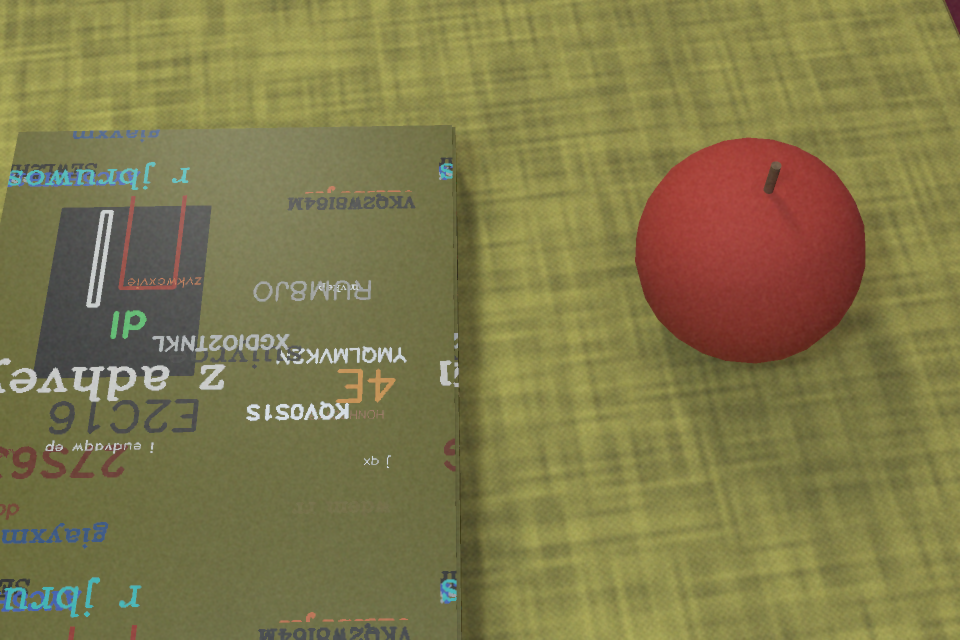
Question: Give me the depth of the surface at (x=868, y=191).
Answer: approximately 39.4 centimeters

Question: Between the surface at (x=942, y=143) and the surface at (x=839, y=294), which is at greater depth?
Answer: the surface at (x=942, y=143)

Question: Estimate depth: the surface at (x=11, y=280).
Answer: approximately 35.5 centimeters

